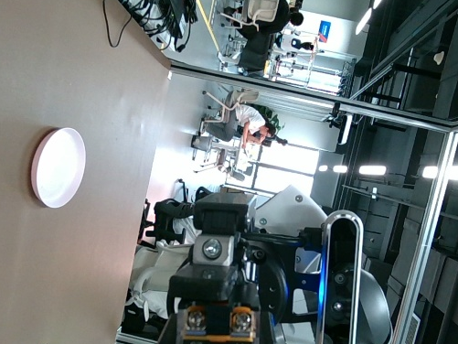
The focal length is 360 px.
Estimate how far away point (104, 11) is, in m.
0.892
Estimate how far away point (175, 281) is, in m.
0.150
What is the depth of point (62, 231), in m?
0.917
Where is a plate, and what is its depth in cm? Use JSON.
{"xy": [58, 165], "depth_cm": 82.0}
